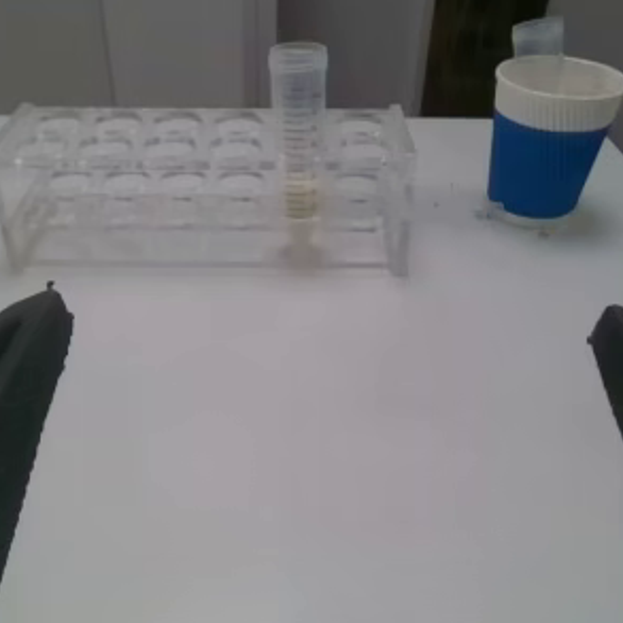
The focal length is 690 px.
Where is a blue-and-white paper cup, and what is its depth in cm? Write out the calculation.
Location: (556, 111)
Opposite edges: (552, 224), (563, 59)
Span in the image = √((563 − 552)² + (224 − 59)²) = 165 px
True span ≈ 10.4 cm
Distance from the camera = focal length × true span / span in the image = 690 × 10.4 / 165 = 43.5 cm
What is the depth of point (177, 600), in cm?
25.4
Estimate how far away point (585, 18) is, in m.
1.403
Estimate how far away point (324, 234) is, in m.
0.417
